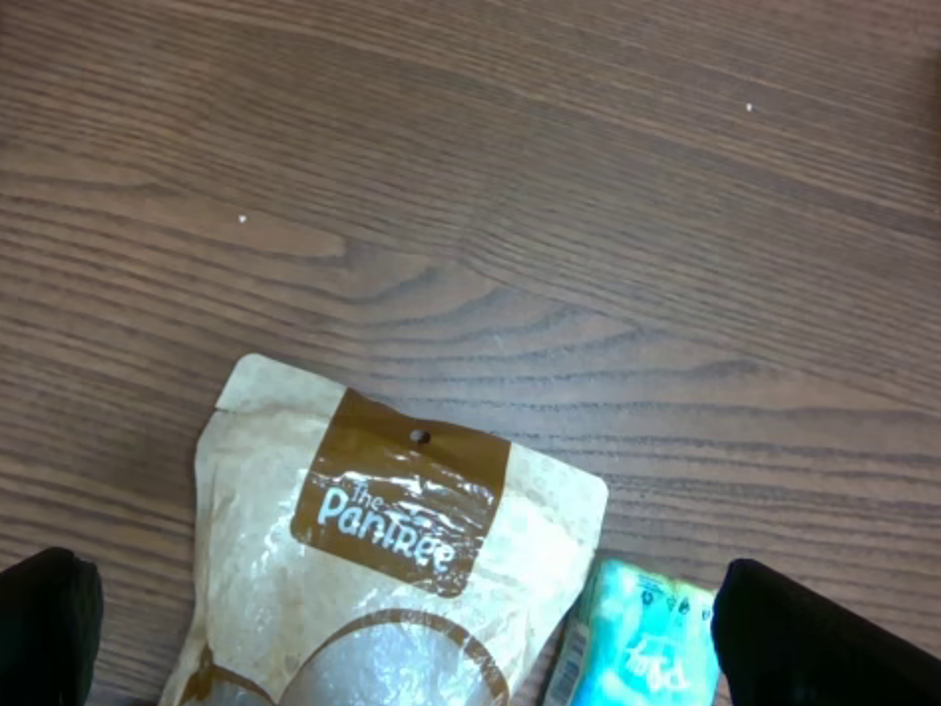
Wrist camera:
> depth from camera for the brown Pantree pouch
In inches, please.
9.0 inches
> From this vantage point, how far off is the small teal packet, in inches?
9.0 inches
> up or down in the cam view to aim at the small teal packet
Down
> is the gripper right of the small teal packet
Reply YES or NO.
NO
